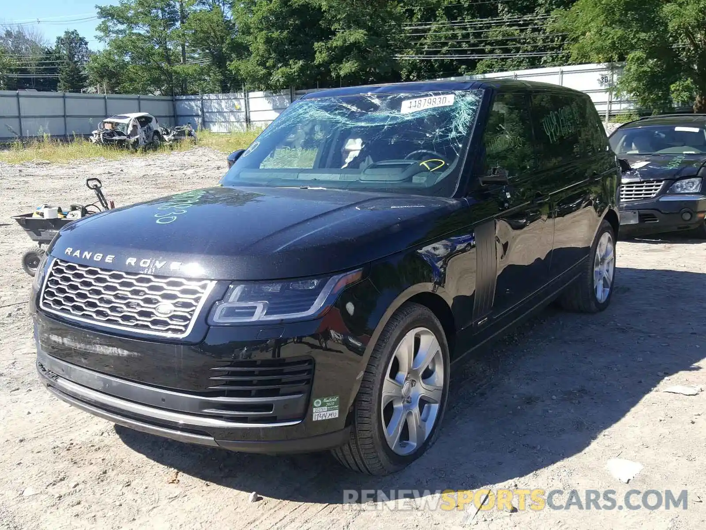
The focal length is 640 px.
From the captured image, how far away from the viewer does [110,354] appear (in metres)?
2.72

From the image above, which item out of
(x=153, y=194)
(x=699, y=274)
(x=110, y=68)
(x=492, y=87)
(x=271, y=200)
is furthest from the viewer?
(x=110, y=68)

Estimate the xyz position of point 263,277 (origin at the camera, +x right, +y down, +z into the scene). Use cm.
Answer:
(-36, 5, 258)

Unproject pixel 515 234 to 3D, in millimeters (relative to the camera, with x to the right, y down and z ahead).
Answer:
(1004, -187, 3965)

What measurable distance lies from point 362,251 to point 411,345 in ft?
1.88

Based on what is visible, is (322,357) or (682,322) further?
(682,322)

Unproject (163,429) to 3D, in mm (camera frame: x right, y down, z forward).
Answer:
(-793, 690, 2693)

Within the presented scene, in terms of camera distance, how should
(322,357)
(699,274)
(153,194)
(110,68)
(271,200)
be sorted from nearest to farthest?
(322,357) → (271,200) → (699,274) → (153,194) → (110,68)

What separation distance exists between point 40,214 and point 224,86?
48.8 m

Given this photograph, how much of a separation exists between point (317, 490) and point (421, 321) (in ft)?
3.09

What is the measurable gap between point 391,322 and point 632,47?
57.5 feet

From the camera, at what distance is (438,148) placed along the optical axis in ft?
12.5

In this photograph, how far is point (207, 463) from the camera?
10.8 feet

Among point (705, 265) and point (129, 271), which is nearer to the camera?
point (129, 271)

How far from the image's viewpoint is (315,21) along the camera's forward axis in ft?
125

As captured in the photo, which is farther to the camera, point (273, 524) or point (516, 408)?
point (516, 408)

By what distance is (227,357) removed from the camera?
253 cm

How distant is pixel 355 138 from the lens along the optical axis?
13.5 feet

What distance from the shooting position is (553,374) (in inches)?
173

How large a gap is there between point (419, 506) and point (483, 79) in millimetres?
2671

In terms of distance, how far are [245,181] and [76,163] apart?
65.6 ft

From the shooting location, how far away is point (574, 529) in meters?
2.74

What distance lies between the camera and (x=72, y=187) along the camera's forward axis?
644 inches
